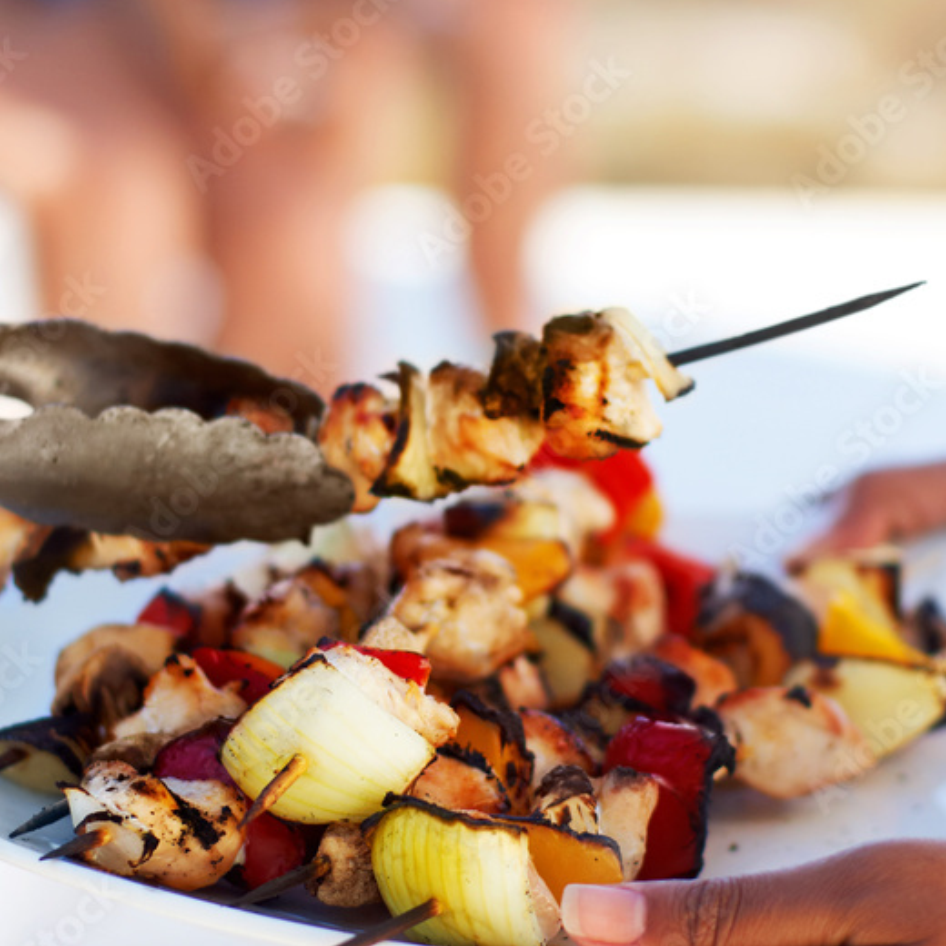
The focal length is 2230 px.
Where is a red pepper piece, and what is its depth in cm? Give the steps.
Location: (610, 479)
Edges: (537, 452), (650, 492)
Apparent span = √((650 − 537)² + (492 − 452)²) = 120 px
Physical span ≈ 3.4 cm
Depth = focal length × physical span / apparent span = 2230 × 3.4 / 120 = 63.2 cm
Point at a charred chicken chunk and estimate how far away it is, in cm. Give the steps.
Location: (794, 741)
Edges: (721, 717), (872, 766)
Apparent span = √((872 − 721)² + (766 − 717)²) = 159 px
Physical span ≈ 3.7 cm
Depth = focal length × physical span / apparent span = 2230 × 3.7 / 159 = 51.9 cm
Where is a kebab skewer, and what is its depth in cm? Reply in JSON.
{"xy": [352, 446], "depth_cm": 51.4}
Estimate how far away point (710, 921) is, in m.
0.461
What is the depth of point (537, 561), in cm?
56.4
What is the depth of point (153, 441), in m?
0.482
